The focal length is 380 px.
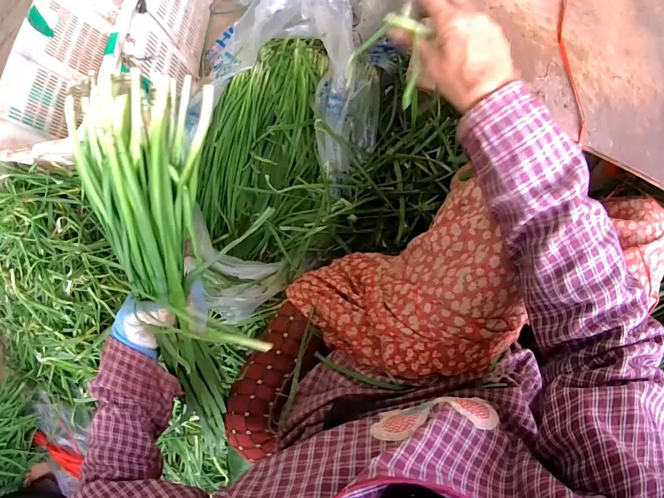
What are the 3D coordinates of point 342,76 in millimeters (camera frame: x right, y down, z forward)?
(23, -277, 567)

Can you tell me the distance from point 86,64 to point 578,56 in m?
1.156

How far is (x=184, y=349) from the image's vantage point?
0.361m

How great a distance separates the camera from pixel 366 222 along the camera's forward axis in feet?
2.085

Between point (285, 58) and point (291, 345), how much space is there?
1.865 ft

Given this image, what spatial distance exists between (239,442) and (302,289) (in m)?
0.222

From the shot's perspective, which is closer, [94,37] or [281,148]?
[281,148]

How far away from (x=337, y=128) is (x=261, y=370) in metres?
0.401

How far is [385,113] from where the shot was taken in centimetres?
75.9

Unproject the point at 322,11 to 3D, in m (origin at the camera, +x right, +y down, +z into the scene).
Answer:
(-0.003, -0.379, 0.520)

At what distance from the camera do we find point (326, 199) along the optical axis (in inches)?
24.42

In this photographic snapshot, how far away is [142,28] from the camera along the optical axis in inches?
23.66

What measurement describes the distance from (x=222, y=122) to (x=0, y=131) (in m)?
0.556

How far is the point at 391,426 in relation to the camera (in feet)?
0.910

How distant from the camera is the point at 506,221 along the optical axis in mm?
307

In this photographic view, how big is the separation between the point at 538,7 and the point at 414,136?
0.353 m

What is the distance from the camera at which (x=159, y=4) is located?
64.3 centimetres

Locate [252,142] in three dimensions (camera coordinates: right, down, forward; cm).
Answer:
(-15.3, -20.8, 70.6)

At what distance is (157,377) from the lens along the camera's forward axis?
14.17 inches
